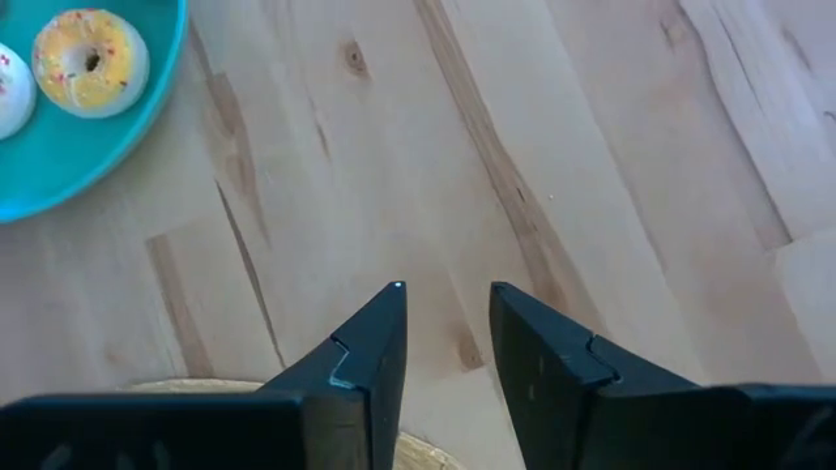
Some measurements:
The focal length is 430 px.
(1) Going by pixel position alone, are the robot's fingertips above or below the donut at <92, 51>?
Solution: below
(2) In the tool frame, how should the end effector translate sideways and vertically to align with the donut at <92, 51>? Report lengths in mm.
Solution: left: 155 mm, then up: 66 mm
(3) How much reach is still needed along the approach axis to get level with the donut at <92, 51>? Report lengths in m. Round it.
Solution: roughly 0.11 m
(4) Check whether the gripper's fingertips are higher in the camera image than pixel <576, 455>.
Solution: yes
